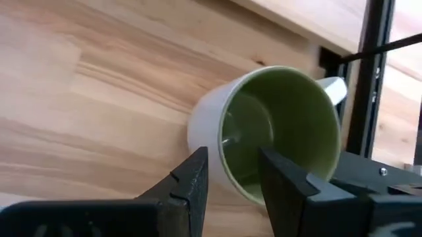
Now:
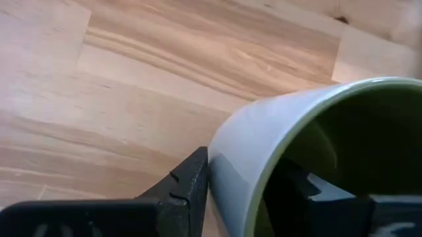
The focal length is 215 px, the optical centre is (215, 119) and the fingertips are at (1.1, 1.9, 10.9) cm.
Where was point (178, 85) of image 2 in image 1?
[147, 106]
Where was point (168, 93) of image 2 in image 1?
[140, 111]
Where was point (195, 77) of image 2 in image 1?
[160, 100]
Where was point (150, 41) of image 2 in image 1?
[126, 73]
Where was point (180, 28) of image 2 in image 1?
[148, 65]
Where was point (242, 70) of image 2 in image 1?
[194, 96]
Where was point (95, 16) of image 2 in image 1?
[85, 53]
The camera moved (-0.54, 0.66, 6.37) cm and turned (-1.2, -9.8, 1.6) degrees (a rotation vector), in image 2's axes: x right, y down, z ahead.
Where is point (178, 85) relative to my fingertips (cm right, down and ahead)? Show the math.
Same point in image 1: (147, 106)
Lens distortion: small
Without the rotation = (147, 106) rotated by (1.2, 9.8, -1.6) degrees = (185, 103)
Parallax in y = 103 - 85 = 18 px
Pixels from centre = 103 - 119 = -16 px
Depth = (focal length × move down - pixels from centre × move ahead) / parallax = (215 × 0.66 - (-16) × 6.37) / 18 = (141.9 - (-101.92)) / 18 = 243.82 / 18 = 13.5 cm
Right of the camera = (x - centre x) × depth / focal length = (178 - 215) × 13.5 / 215 = -2.3 cm
Down from the camera = (y - centre y) × depth / focal length = (85 - 119) × 13.5 / 215 = -2.1 cm
Offset = (right, down, depth) - fingertips = (-2.3, -2.1, 13.5) - (1.1, 1.9, 10.9) = (-3.4, -4.0, 2.6) cm
If I closed now, would that point be between the fingertips? no
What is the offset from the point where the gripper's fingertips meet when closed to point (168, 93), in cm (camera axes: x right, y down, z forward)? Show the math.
Same point in image 1: (140, 111)
Lens distortion: small
Without the rotation = (140, 111) rotated by (1.2, 9.8, -1.6) degrees = (179, 108)
Parallax in y = 108 - 93 = 15 px
Pixels from centre = 108 - 119 = -11 px
Depth = (focal length × move down - pixels from centre × move ahead) / parallax = (215 × 0.66 - (-11) × 6.37) / 15 = (141.9 - (-70.07)) / 15 = 211.97 / 15 = 14.1 cm
Right of the camera = (x - centre x) × depth / focal length = (168 - 215) × 14.1 / 215 = -3.1 cm
Down from the camera = (y - centre y) × depth / focal length = (93 - 119) × 14.1 / 215 = -1.7 cm
Offset = (right, down, depth) - fingertips = (-3.1, -1.7, 14.1) - (1.1, 1.9, 10.9) = (-4.2, -3.6, 3.2) cm
If I closed now, would that point be between the fingertips? no
